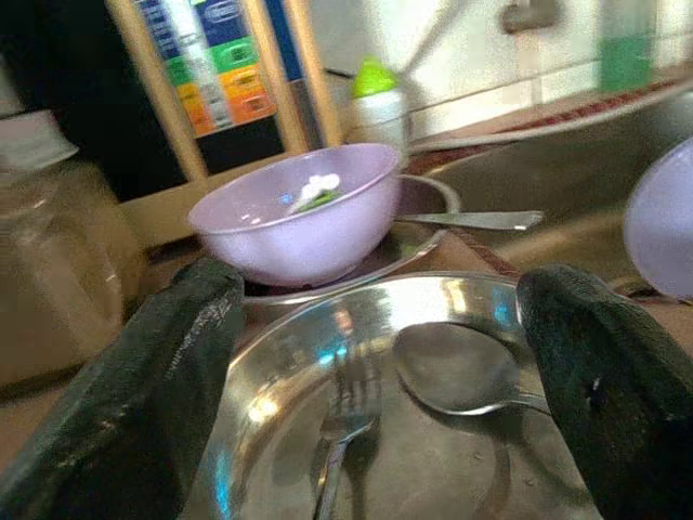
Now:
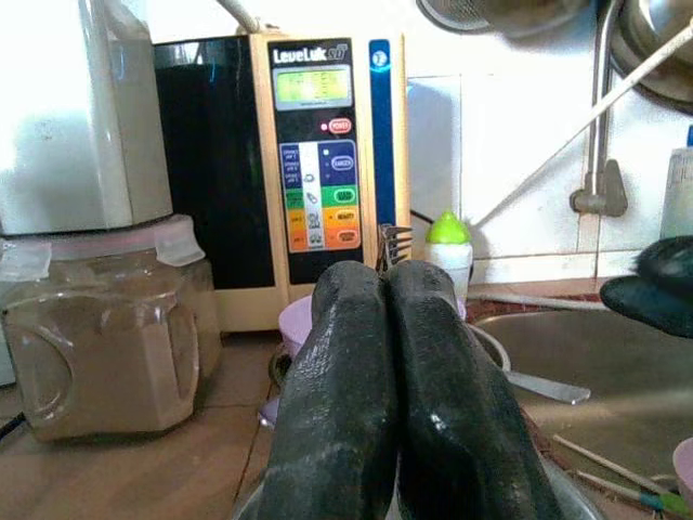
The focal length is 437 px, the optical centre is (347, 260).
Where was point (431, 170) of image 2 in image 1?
[342, 16]
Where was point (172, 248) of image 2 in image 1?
[27, 148]
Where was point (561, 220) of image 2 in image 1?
[495, 46]
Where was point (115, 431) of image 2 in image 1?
[41, 374]
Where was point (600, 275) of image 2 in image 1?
[543, 100]
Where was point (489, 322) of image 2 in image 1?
[437, 172]
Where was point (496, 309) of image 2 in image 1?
[441, 158]
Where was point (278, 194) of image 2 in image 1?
[155, 66]
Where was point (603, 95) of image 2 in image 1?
out of view
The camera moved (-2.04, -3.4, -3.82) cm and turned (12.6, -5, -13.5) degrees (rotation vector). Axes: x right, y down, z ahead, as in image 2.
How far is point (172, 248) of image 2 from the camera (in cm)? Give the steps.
Same point in image 1: (27, 148)
Lens distortion: small
With the camera's turn undone = (27, 148) rotated by (-12.6, 5, 13.5) degrees = (115, 189)
Parallax in y = 189 − 248 = -59 px
Pixels from centre = 189 − 260 = -71 px
Depth = (focal length × move down − pixels from centre × move ahead) ÷ parallax = (437 × (-3.4) − (-71) × (-3.82)) ÷ (-59) = (-1485.8 − 271.22) ÷ (-59) = -1757.02 ÷ (-59) = 29.8 cm
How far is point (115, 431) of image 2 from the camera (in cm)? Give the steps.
Same point in image 1: (41, 374)
Lens distortion: small
With the camera's turn undone = (41, 374) rotated by (-12.6, 5, 13.5) degrees = (48, 400)
Parallax in x = 48 − 115 = -67 px
Pixels from centre = 48 − 347 = -299 px
Depth = (focal length × move right − pixels from centre × move ahead) ÷ parallax = (437 × (-2.04) − (-299) × (-3.82)) ÷ (-67) = (-891.48 − 1142.18) ÷ (-67) = -2033.66 ÷ (-67) = 30.4 cm
